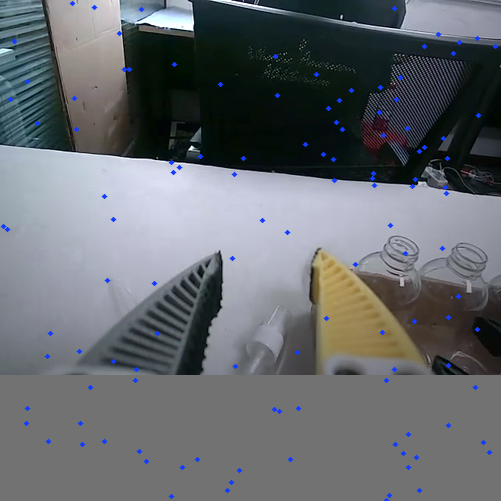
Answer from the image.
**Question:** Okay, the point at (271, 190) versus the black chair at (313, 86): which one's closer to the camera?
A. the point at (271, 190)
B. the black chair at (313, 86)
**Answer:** A.

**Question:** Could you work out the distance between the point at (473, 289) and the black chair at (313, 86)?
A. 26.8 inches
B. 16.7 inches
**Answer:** B.

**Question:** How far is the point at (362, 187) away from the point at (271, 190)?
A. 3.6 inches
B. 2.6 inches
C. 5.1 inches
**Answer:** C.

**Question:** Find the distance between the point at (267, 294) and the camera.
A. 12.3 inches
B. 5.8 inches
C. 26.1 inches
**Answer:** A.

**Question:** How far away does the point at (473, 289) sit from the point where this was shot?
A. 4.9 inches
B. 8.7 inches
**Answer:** B.

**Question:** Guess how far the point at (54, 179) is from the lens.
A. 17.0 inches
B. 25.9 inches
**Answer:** A.

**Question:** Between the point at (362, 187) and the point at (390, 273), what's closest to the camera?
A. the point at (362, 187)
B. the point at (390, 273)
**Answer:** B.

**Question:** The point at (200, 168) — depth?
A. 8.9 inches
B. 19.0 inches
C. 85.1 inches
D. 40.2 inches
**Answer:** B.

